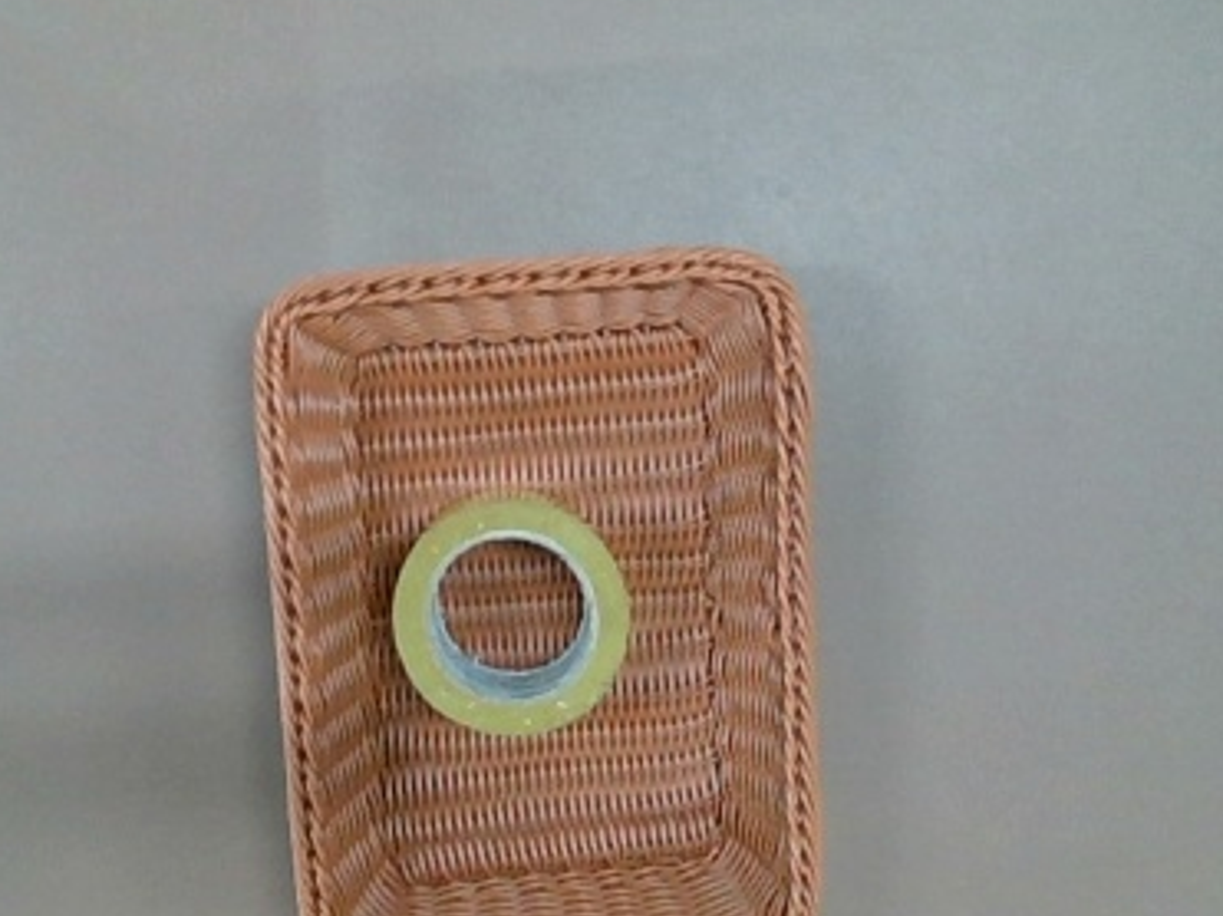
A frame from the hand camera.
If you moved each item into the custom-cut foam slot meant for the other, which would refuse to go in, the basket at x=631, y=848 or the tape?
the basket
Would the tape overhang the gripper less than the basket at x=631, y=848 does?
yes
